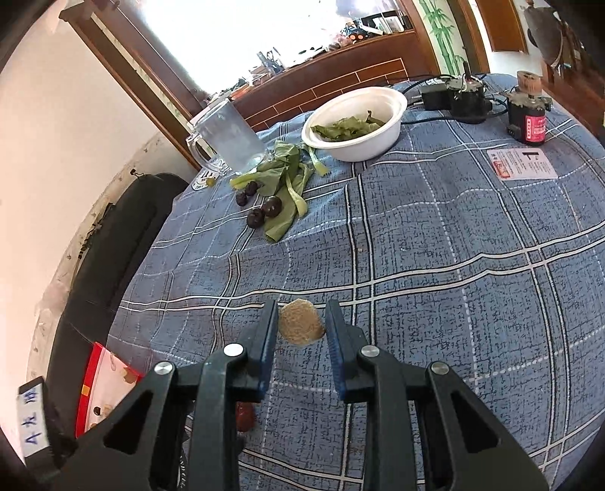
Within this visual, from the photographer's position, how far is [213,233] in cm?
36.1

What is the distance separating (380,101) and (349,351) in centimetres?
31.9

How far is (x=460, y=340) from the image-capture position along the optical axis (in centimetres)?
11.8

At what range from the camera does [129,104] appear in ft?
3.438

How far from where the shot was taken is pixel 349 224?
21.7 cm

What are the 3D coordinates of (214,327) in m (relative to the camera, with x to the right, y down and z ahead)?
(-0.092, 0.084, 0.230)

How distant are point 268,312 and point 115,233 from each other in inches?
48.34

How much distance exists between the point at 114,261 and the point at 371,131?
3.900ft

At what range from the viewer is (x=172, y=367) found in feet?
0.213

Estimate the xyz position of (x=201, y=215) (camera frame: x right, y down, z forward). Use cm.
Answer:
(-19.5, -6.7, 43.0)

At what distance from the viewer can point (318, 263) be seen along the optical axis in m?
0.217

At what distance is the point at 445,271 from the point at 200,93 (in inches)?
58.51

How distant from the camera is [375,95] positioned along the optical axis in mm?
267

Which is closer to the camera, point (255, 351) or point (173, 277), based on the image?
point (255, 351)

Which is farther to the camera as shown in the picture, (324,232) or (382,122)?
(382,122)

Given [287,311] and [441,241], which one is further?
[441,241]

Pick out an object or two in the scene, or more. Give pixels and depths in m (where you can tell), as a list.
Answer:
- glass mug (231, 138)
- white bowl (386, 132): 0.227 m
- red date (245, 416): 0.148 m
- round tan dried fruit slice (301, 321): 0.120 m
- small motor (528, 113)
- paper card (522, 164)

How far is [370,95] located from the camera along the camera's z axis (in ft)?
0.895
